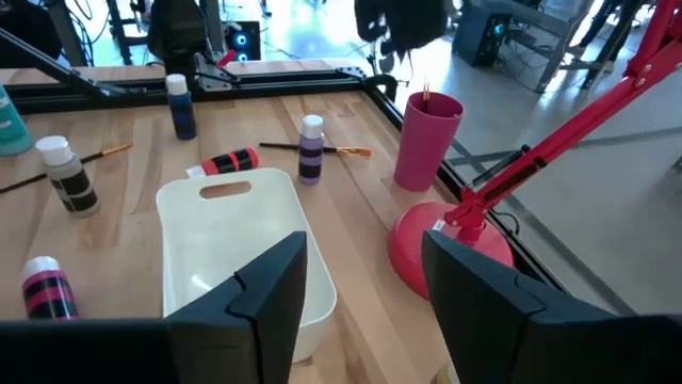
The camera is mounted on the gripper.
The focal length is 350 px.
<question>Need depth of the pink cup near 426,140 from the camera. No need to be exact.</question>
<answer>The pink cup near 426,140 sits about 46 centimetres away.</answer>
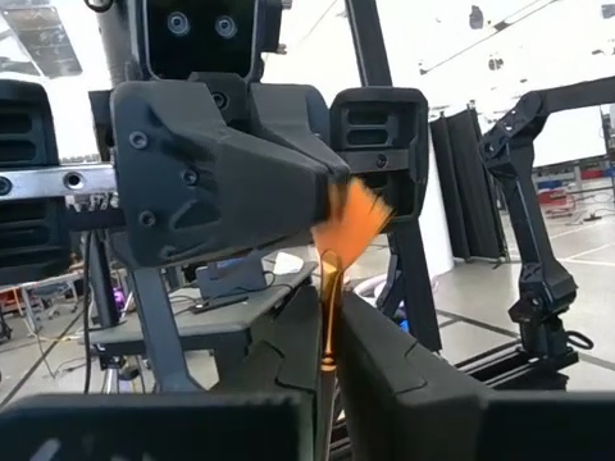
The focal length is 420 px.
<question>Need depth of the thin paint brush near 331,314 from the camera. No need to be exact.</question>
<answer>The thin paint brush near 331,314 sits about 9 centimetres away.</answer>
